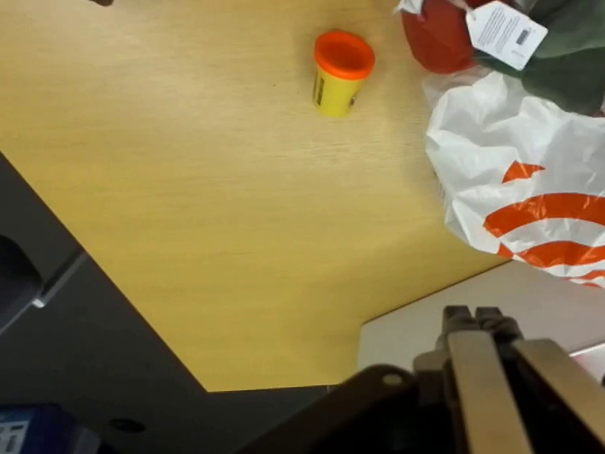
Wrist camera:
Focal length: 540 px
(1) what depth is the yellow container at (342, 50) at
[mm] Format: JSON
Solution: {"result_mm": 455}
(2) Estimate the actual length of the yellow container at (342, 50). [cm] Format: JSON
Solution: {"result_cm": 7.0}
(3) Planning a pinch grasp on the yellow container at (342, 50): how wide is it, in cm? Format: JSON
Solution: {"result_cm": 4.4}
